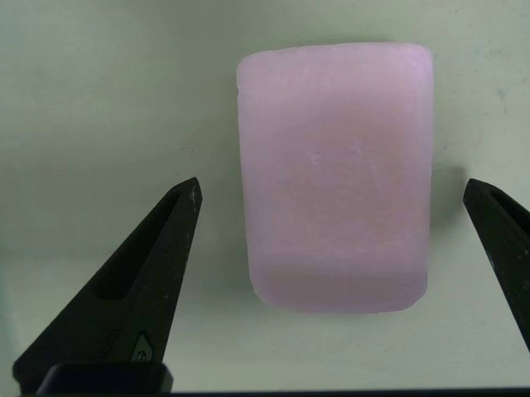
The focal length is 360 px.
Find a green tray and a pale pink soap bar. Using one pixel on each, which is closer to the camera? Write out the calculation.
Green tray: pixel (64, 110), depth ≈ 14.0 cm
Pale pink soap bar: pixel (334, 176), depth ≈ 10.9 cm
Comparison: 10.9 < 14.0
Answer: pale pink soap bar
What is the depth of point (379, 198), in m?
0.110
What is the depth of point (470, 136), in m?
0.130
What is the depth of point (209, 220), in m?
0.144
